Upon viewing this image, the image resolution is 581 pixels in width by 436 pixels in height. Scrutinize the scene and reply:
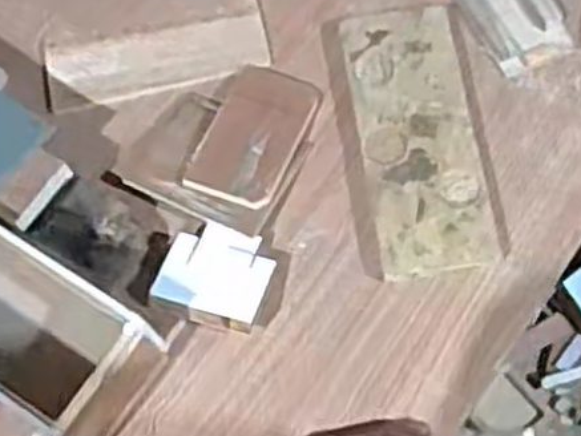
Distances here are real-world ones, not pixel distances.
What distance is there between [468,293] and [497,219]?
0.227ft

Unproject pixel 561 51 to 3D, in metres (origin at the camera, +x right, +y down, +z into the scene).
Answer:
(0.235, -0.145, 0.805)

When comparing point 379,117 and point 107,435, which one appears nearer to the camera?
point 107,435

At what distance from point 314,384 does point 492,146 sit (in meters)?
0.247

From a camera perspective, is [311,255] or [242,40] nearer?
[311,255]

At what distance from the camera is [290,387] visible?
71.9 centimetres

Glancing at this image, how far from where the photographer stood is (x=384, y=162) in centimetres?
76.6

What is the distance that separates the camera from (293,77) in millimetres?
823

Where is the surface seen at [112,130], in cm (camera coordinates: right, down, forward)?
(-15.1, -7.4, 82.1)

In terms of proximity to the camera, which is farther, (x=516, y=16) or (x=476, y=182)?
(x=516, y=16)

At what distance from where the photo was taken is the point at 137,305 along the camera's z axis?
0.745 meters

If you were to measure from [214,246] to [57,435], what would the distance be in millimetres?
187

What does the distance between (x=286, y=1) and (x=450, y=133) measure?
20.6 centimetres

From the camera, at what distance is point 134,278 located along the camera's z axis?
0.747 metres

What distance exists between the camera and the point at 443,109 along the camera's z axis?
0.777m

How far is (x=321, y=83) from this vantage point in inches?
32.32

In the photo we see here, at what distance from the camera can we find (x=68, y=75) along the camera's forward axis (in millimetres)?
840

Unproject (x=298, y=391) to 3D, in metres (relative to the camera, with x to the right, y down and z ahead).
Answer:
(0.006, 0.132, 0.718)

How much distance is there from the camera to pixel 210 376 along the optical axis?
2.370 feet

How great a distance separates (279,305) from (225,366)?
0.064 meters

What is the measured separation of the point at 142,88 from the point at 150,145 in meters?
0.056
